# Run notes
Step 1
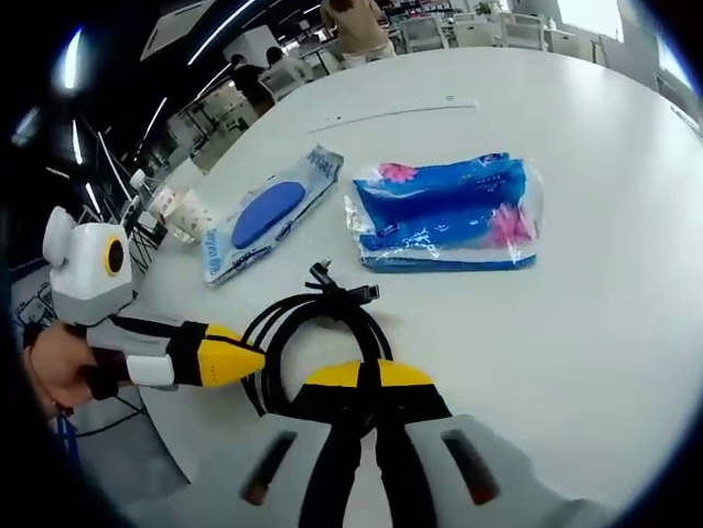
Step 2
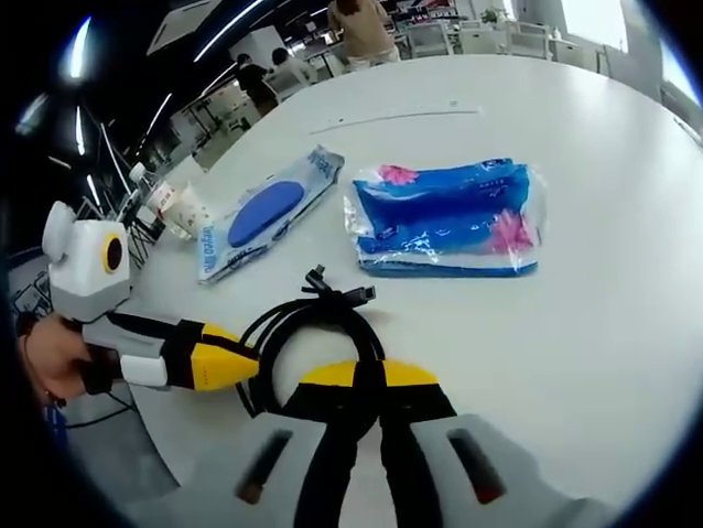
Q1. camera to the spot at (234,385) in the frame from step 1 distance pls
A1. 168 mm

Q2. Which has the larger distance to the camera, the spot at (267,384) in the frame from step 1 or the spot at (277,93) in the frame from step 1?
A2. the spot at (277,93) in the frame from step 1

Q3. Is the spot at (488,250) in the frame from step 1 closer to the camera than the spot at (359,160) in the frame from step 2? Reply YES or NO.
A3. YES

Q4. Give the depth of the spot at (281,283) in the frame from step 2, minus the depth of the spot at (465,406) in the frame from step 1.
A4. 96 mm

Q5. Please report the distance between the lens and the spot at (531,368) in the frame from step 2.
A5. 89 mm

